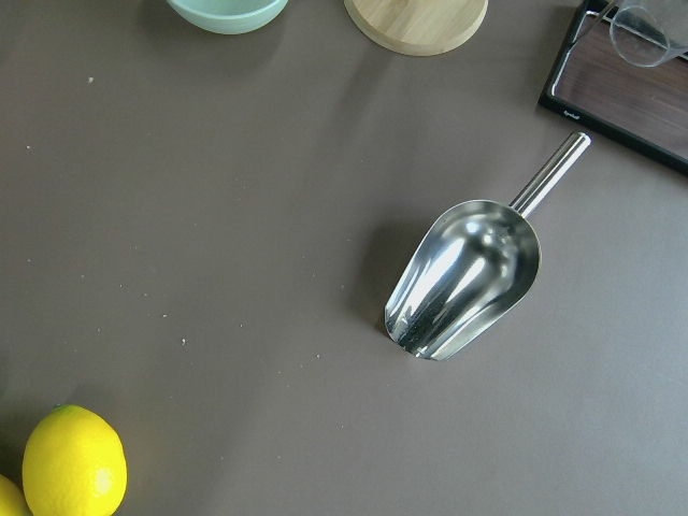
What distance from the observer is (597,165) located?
48.7 cm

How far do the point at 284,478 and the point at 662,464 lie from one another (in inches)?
13.02

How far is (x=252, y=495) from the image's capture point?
1.311 ft

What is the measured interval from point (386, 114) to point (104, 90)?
26.1cm

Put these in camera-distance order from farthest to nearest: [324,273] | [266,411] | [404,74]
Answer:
[404,74] → [324,273] → [266,411]

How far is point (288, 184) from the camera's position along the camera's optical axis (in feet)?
1.488

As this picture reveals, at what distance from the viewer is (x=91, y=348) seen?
1.345ft

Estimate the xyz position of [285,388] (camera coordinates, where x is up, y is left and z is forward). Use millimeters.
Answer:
(-111, 50, 418)

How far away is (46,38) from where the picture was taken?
0.459 meters

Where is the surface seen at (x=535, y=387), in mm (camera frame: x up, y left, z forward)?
(-116, -168, 438)

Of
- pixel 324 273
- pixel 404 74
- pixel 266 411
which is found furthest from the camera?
pixel 404 74

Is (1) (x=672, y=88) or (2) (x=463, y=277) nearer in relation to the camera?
(2) (x=463, y=277)

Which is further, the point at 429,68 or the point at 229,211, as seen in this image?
the point at 429,68

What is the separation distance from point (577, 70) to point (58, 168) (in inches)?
19.78

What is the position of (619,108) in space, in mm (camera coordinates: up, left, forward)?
(149, -275, 497)

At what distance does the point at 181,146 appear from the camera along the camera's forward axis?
0.451m

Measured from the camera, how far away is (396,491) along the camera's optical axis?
1.347 feet

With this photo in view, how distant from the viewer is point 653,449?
0.437 meters

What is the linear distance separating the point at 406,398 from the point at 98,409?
0.832ft

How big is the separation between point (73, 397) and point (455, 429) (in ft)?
1.037

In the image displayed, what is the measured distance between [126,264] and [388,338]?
23.5 cm

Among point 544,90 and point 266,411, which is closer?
point 266,411

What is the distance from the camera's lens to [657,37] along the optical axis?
1.535 feet
